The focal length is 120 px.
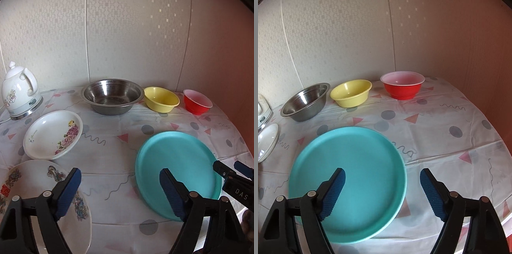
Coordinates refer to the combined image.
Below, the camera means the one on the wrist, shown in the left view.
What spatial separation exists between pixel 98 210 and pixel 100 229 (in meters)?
0.033

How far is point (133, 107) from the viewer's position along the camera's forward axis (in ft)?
1.159

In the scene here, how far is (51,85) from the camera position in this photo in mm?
409

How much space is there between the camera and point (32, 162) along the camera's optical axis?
6.26 inches

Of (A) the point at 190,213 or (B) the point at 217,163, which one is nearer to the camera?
(A) the point at 190,213

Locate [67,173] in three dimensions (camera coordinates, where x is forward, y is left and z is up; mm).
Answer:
(157, 92, -71)

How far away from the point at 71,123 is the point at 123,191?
0.204m

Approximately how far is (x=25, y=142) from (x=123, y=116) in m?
0.260

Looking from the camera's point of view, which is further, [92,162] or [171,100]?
[171,100]

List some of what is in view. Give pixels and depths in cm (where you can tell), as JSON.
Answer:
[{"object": "yellow bowl", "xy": [161, 98], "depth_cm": 39.1}, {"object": "red bowl", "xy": [197, 100]}, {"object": "white electric kettle", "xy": [19, 94]}, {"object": "teal plate", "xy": [177, 172], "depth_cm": 21.0}, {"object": "large patterned white plate", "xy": [36, 178], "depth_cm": 15.2}, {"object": "steel bowl", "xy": [112, 95], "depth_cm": 38.6}]

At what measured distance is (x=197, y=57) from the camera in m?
0.412

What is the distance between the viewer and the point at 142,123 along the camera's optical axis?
304 mm

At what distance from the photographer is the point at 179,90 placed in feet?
1.748

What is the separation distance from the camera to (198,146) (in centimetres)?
26.0

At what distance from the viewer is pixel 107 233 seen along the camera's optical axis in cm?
12.3

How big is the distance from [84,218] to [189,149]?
25.5 cm

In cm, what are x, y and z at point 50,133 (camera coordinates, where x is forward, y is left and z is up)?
(25.4, 18.9, -1.4)

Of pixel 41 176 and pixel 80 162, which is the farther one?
pixel 80 162
